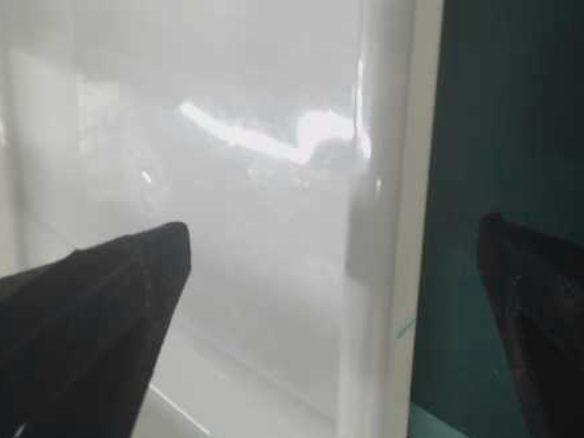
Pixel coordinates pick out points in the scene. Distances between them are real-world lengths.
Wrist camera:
Straight-line distance, the spot at (295, 295) to the spot at (347, 181): 4cm.
The distance from the spot at (197, 425) to the spot at (457, 421) is 12cm.
Measured from the camera, the closer of the spot at (164, 129) and the spot at (347, 181) is the spot at (347, 181).
Taking the spot at (411, 269) as the reference, the spot at (197, 425) is farther away by 11cm.
Between the spot at (190, 177) and the spot at (457, 421), the greater distance from the camera belongs to the spot at (190, 177).
